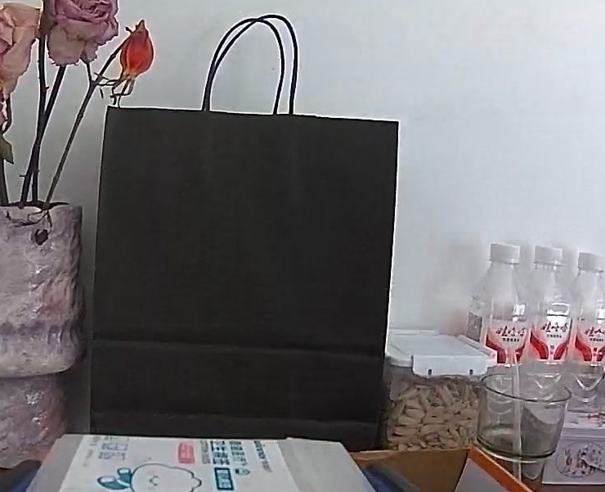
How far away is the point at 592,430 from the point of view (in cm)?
55.6

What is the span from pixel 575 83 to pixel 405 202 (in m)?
0.278

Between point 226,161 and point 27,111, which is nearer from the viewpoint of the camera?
point 226,161

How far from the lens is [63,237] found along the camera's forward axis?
1.645ft

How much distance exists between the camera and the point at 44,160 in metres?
0.578

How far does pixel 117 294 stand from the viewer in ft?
1.647

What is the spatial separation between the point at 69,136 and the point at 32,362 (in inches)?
9.27

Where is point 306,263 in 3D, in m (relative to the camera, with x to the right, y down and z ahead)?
(0.004, 0.015, 0.524)

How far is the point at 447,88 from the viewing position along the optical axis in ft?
2.156

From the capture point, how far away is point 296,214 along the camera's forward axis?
52.4 cm

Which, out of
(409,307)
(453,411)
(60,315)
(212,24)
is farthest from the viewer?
(409,307)

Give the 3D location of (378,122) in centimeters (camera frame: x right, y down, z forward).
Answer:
(6.6, -10.6, 51.7)

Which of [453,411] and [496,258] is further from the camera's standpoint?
[496,258]

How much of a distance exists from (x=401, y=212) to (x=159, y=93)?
0.927 feet

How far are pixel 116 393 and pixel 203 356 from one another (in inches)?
3.32

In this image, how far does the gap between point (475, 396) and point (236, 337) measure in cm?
23.5

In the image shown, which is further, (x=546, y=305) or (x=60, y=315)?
(x=546, y=305)

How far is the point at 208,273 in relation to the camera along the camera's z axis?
1.693 ft

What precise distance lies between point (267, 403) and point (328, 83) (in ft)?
1.095

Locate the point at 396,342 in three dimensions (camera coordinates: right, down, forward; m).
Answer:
(0.094, 0.092, 0.589)

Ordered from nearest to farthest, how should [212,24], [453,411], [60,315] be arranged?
1. [60,315]
2. [453,411]
3. [212,24]

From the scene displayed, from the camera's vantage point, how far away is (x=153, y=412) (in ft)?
1.676

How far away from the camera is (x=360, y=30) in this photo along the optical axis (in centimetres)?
63.6
